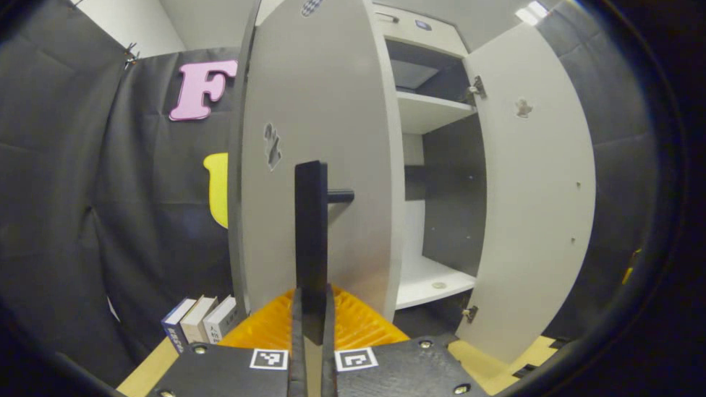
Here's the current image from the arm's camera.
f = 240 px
Q1. Tell me the distance from the viewpoint to the spot at (129, 189). (Unit: m) Roughly is fine.
A1. 0.46

Q2. Estimate the true distance between the spot at (129, 189) and the spot at (126, 168). (Unit: m) Roughly is fine.
A2. 0.08

Q3. How far is the spot at (123, 253) away from the spot at (167, 255) (m)? Roughly is fine.
A3. 0.18

